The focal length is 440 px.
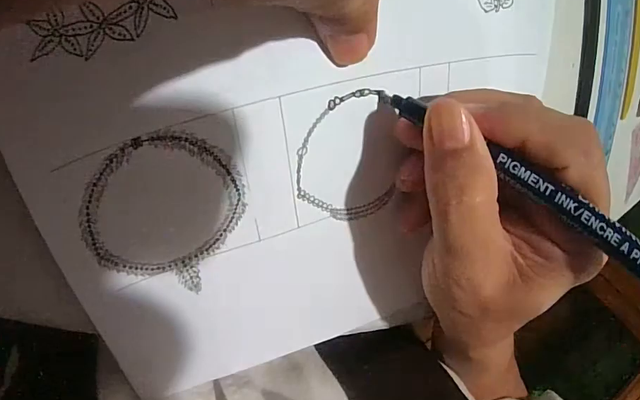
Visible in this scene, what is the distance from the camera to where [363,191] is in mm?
177

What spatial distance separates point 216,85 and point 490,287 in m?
0.12

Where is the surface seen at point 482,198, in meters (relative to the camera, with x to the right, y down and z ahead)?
(0.052, -0.001, 0.133)

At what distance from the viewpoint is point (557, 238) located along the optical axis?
0.444 ft

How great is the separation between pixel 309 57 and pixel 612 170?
10.36 inches

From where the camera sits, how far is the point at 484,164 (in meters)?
0.13

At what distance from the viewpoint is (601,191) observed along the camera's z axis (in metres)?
0.12

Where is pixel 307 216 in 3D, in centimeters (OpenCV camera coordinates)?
(-0.5, 0.6, 17.2)

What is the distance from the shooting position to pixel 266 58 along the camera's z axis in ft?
0.43

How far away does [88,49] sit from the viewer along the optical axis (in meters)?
0.10

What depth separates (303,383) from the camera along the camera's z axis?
0.22 meters

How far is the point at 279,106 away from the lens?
0.14 m

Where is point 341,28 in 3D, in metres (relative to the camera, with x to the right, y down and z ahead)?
(0.007, -0.053, 0.127)

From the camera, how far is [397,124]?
0.526 ft
